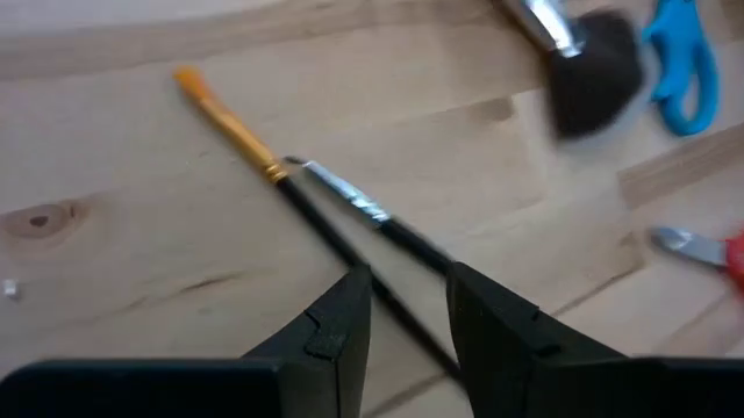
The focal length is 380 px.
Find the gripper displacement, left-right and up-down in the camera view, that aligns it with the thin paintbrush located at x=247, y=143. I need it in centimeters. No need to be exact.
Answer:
Needs 5 centimeters to the left and 4 centimeters up to point at the thin paintbrush located at x=247, y=143.
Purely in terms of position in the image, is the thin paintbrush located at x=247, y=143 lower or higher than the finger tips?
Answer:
The thin paintbrush located at x=247, y=143 is higher in the image.
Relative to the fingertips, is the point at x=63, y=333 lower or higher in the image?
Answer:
In the image, the point at x=63, y=333 appears lower than the fingertips.
